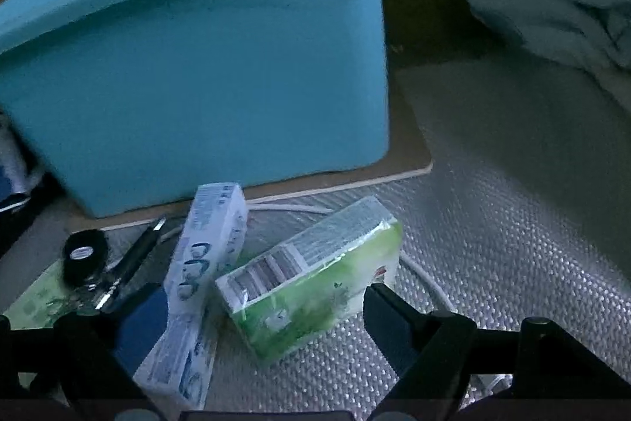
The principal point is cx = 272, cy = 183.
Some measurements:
Determine the vector, in inches, from the camera's origin to the green paper packet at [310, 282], with components along x right, y forward, z up.
=> (0.7, 6.1, -1.3)
